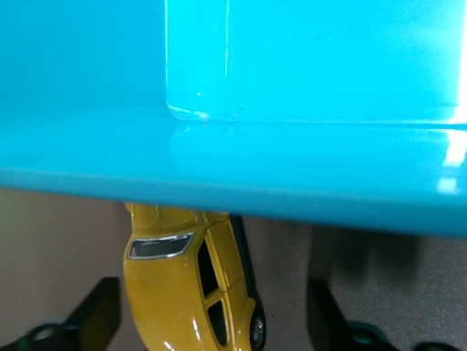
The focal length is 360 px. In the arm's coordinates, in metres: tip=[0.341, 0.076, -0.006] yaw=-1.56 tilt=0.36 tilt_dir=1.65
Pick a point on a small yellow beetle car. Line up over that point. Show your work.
Small yellow beetle car: pixel (194, 300)
Where the gripper would land: (214, 303)
Error right in the picture ≈ 0.005 m, after correcting for the viewing angle (in raw pixels, the point is left of the landing spot)
Error up in the picture ≈ 0.016 m
Picture right, in the arm's axes = (cos(yaw), sin(yaw)) = (cos(-1.56), sin(-1.56)) = (0.011, -1.000)
Picture up, in the arm's axes = (-sin(yaw), cos(yaw)) = (1.000, 0.011)
Move = error right * picture right + error up * picture up = 0.005 * (0.011, -1.000) + 0.016 * (1.000, 0.011) = (0.016, -0.005) m
New position = tip + move = (0.341, 0.076) + (0.016, -0.005) = (0.357, 0.071) m
Distance to move = sqrt(0.016^2 + (-0.005)^2) = 0.017 m
Already lined up (within 0.02 m)? 0.017 < 0.02, so yes
